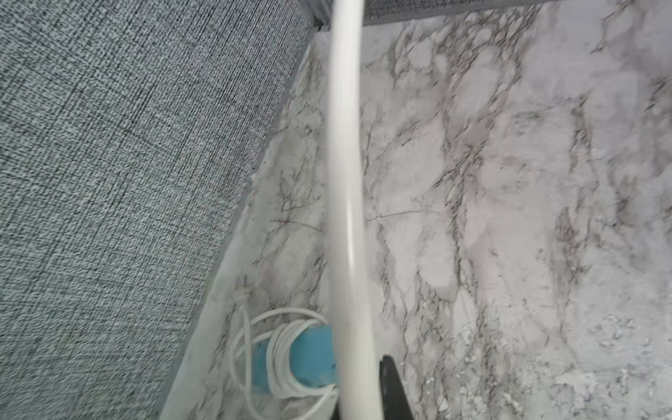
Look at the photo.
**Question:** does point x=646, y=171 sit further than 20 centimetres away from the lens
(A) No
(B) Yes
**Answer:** (B)

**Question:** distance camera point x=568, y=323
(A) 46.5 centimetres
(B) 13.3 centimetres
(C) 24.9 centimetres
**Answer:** (C)

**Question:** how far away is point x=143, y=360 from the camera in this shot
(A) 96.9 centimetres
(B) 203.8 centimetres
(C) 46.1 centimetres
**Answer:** (C)

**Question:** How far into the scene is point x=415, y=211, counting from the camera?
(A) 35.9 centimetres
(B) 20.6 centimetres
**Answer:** (A)

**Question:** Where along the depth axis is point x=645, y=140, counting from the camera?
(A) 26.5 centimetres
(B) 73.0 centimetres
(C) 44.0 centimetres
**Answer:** (A)

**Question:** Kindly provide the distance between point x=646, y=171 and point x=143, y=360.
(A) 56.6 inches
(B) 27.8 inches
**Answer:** (B)

